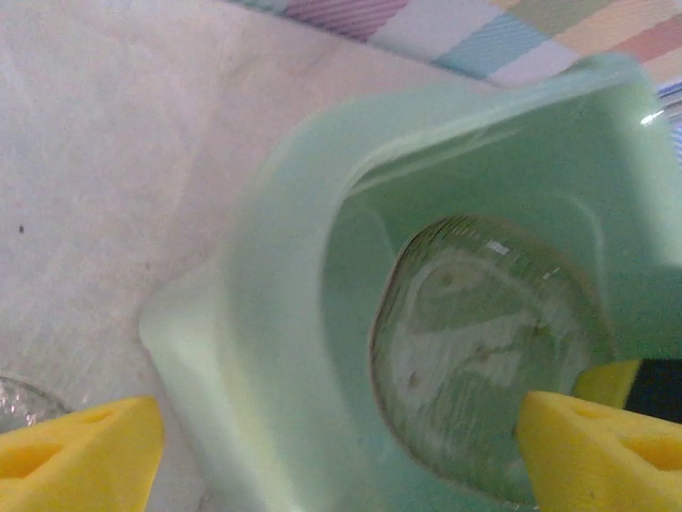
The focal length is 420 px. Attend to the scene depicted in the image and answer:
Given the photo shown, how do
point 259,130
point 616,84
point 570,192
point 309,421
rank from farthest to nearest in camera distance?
1. point 259,130
2. point 570,192
3. point 616,84
4. point 309,421

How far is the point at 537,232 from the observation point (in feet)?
0.88

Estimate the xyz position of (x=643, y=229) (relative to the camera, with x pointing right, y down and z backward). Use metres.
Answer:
(0.172, -0.015, -0.231)

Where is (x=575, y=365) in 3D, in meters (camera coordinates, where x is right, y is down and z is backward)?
(0.147, 0.066, -0.252)

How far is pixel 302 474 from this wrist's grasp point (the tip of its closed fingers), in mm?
31

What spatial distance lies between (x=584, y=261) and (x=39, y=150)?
1.029ft

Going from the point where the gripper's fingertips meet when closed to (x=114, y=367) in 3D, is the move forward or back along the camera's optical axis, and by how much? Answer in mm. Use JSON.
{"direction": "forward", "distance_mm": 124}

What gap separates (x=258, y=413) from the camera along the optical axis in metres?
0.06

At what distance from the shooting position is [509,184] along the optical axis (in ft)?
0.86

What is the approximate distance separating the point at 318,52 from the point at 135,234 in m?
0.21

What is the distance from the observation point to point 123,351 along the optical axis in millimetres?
220

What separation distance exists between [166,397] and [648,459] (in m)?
0.22

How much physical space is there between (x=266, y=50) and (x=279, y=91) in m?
0.03

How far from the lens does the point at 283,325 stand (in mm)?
63

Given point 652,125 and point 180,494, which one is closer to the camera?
point 652,125

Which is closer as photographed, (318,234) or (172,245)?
(318,234)

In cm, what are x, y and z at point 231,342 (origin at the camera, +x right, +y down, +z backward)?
(-1.6, 1.3, -6.3)

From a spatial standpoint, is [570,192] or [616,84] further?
[570,192]

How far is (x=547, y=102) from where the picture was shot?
13.1cm

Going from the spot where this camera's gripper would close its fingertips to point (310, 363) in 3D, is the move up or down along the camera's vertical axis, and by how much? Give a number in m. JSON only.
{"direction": "up", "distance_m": 0.019}

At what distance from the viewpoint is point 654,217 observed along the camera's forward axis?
8.85 inches

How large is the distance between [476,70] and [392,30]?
14.1cm

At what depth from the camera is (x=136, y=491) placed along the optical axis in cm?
8.3

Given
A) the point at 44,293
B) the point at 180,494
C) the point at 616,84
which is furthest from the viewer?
the point at 180,494

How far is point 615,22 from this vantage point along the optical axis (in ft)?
1.34

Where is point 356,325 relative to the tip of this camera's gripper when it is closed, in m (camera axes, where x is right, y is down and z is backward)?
(0.015, 0.015, -0.212)

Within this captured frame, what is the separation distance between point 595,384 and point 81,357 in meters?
0.27
